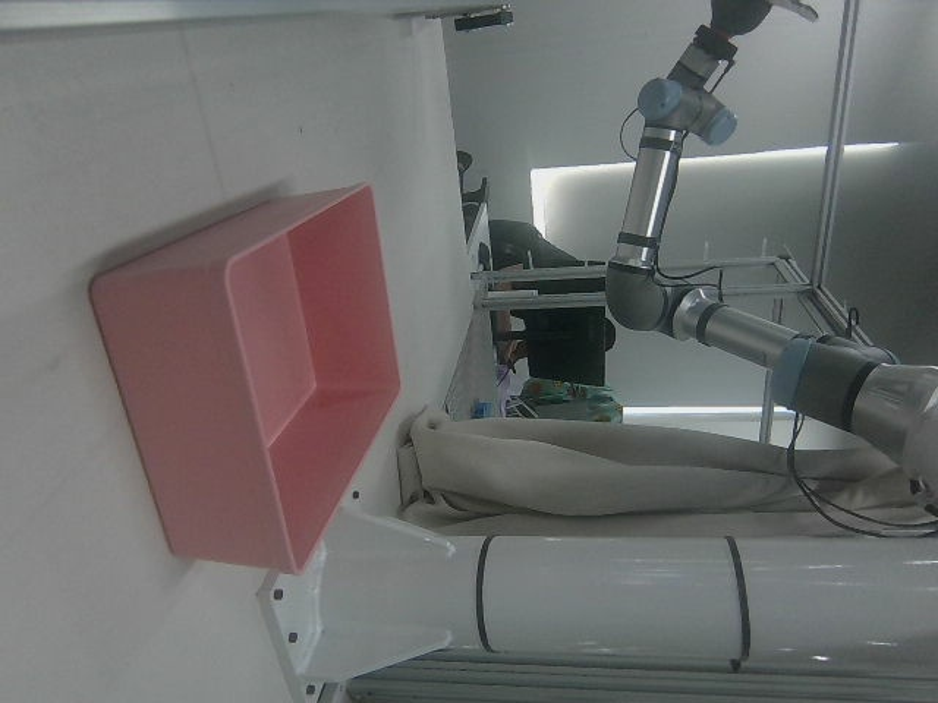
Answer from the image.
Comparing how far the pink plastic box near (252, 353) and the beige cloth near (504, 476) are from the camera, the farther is the beige cloth.
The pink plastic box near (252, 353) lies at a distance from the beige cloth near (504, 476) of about 541 millimeters.
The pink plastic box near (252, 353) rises 100 millimeters from the tabletop.
